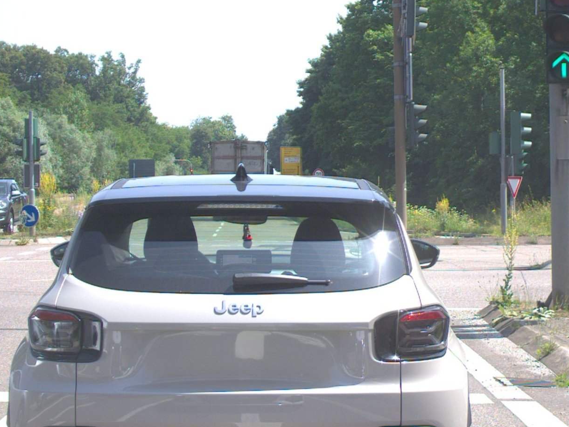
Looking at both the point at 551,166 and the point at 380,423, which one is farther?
the point at 551,166

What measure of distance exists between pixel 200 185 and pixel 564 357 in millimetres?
7282

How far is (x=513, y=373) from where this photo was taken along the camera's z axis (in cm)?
1291

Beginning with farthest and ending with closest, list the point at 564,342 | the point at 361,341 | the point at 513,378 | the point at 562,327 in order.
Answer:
the point at 562,327 > the point at 564,342 > the point at 513,378 > the point at 361,341

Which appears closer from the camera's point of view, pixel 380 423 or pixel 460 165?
pixel 380 423

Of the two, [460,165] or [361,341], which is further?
[460,165]

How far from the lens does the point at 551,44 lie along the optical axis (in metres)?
63.3

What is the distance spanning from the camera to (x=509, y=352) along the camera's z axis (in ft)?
47.5

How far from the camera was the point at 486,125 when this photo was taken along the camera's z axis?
2648 inches

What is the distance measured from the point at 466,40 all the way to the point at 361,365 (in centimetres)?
6533

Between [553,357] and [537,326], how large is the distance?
7.08 feet

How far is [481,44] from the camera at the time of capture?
68.2 meters

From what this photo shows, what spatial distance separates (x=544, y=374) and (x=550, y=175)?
54.2 m

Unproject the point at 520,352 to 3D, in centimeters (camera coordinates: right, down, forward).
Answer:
(212, 124, 1439)

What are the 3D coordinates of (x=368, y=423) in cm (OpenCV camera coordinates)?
(29, 72, 557)

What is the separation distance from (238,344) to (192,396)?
0.80 ft

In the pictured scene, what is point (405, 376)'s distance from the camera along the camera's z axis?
18.4ft

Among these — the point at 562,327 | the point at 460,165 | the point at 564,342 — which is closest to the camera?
the point at 564,342

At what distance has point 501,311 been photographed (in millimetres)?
17651

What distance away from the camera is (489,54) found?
68023 mm

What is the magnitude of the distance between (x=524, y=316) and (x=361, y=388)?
11.0 metres

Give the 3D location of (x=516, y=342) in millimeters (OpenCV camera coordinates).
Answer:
(2227, 1223, 15293)

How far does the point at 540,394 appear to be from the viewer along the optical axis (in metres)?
11.6
